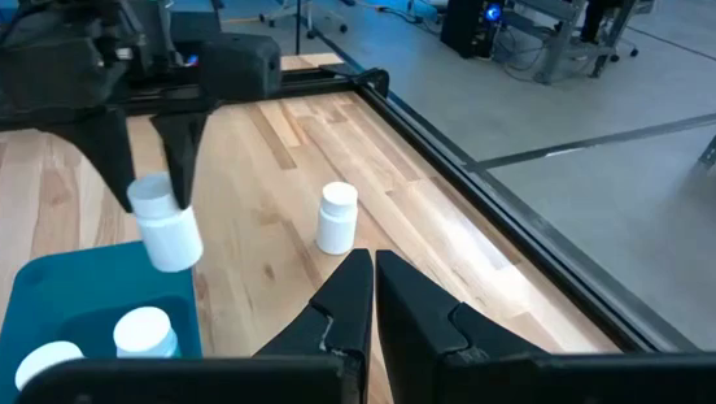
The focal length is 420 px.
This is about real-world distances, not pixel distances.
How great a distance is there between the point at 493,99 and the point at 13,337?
9.857 feet

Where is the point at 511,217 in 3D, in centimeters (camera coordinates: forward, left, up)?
(50.8, -18.2, -1.8)

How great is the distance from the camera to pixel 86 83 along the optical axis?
19.2cm

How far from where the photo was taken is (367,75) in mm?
769

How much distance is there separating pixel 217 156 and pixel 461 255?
0.343 metres

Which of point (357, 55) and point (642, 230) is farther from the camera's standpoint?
point (357, 55)

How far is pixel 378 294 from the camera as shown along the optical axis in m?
0.093

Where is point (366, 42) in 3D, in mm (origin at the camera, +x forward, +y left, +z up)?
(3562, -69, 1348)

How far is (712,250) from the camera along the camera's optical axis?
76.57 inches

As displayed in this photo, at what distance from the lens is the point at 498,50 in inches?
142.37

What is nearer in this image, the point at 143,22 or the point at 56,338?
the point at 143,22

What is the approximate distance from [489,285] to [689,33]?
18.939 feet

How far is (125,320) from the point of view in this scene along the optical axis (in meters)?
0.280

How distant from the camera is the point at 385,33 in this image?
380.0cm

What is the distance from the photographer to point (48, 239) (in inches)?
16.56

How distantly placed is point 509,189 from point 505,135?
56.1 cm

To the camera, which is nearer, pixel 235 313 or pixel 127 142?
pixel 127 142
